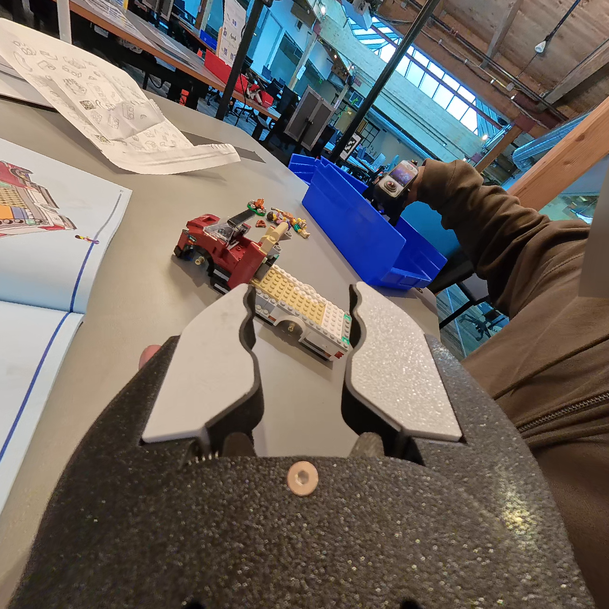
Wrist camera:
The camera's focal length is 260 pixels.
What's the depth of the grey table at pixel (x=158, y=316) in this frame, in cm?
18.3
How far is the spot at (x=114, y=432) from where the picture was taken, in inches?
2.4
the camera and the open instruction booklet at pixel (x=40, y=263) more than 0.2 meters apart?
no
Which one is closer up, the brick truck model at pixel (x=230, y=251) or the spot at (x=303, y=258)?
brick truck model at pixel (x=230, y=251)
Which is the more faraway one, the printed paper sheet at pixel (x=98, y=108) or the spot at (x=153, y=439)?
printed paper sheet at pixel (x=98, y=108)
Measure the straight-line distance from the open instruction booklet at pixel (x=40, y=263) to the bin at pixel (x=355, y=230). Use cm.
42.9
